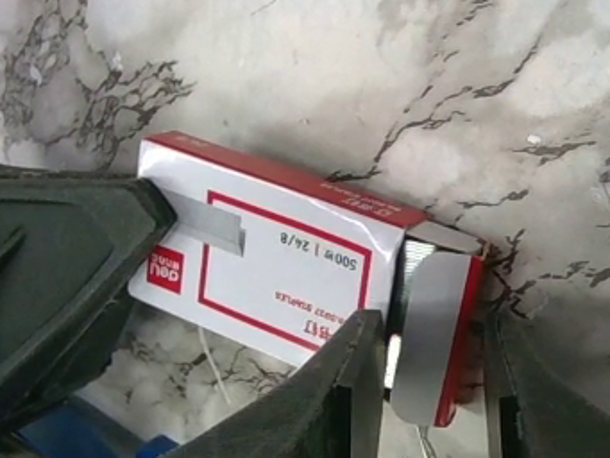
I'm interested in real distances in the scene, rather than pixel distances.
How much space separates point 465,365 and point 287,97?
75mm

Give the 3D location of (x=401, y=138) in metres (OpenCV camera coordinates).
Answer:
(0.020, -0.019, 0.160)

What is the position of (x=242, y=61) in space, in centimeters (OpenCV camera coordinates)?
(-1.4, -4.1, 19.7)

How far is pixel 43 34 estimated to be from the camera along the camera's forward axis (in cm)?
27.5

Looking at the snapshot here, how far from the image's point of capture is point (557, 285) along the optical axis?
13.6cm

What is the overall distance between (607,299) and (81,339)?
0.133m

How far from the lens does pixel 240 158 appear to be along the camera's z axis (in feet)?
0.579

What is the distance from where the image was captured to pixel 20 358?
0.628 ft

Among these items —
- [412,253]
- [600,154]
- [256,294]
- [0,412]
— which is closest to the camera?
[600,154]

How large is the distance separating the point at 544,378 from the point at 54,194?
4.94 inches

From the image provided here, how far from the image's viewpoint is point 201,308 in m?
0.184

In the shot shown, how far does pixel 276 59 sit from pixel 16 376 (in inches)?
3.70

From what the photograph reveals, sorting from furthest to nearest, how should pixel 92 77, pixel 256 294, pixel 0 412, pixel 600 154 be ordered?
pixel 92 77
pixel 0 412
pixel 256 294
pixel 600 154

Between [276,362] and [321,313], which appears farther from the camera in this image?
[276,362]

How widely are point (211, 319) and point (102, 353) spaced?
0.059 meters

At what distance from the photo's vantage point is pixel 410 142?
15.8 cm

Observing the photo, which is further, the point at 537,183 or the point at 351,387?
the point at 537,183

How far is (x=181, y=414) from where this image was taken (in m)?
0.251

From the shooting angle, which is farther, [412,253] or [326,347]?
[412,253]

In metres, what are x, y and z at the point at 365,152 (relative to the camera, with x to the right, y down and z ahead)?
(0.014, -0.016, 0.169)

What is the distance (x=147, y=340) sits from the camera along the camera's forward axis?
0.259 m

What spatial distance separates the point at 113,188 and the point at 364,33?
6.5 centimetres

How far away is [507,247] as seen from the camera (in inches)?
5.67
